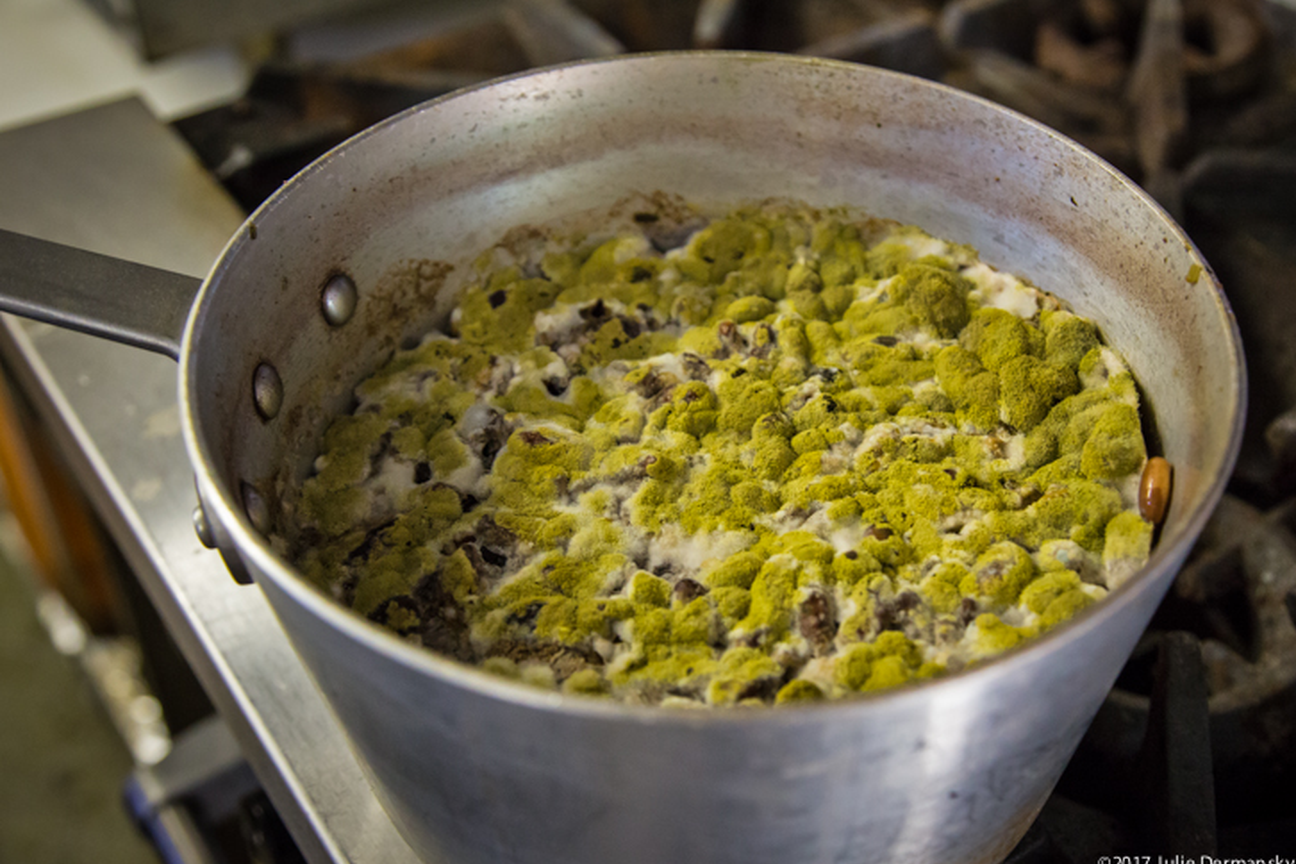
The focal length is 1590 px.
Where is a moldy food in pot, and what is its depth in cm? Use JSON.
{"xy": [732, 468], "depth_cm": 42.0}
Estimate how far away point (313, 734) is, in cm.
40.7
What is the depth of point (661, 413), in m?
0.43
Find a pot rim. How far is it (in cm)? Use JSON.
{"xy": [679, 714], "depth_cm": 29.0}
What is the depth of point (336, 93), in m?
0.62
